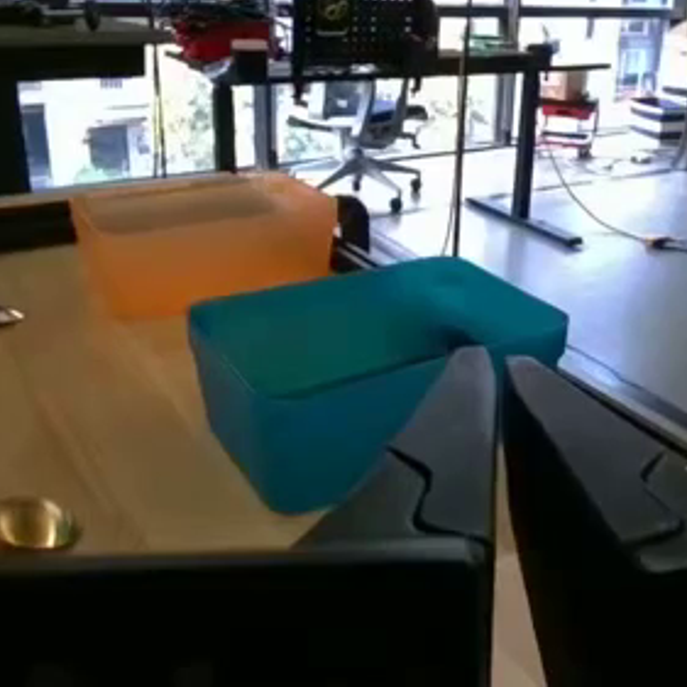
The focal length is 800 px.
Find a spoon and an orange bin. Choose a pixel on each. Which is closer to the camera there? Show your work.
Spoon: pixel (25, 524), depth: about 34.6 cm
Orange bin: pixel (189, 243), depth: about 57.3 cm
Compare the depths: 34.6 < 57.3
Closer: spoon
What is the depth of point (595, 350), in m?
2.46
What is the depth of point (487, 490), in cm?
6.7
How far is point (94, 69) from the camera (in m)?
1.07
